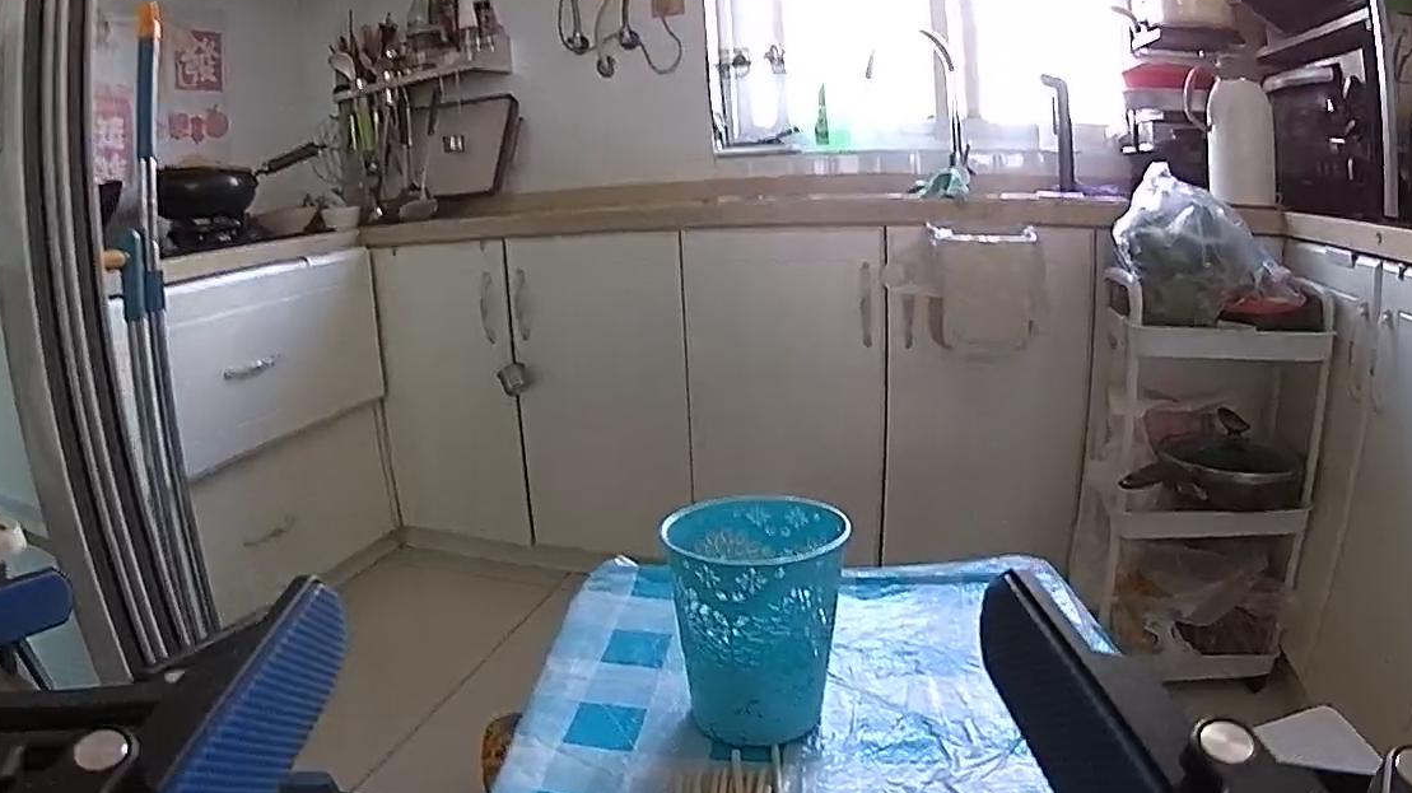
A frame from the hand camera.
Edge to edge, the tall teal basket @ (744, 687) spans 10.9 cm.
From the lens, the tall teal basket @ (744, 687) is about 50.6 cm away.
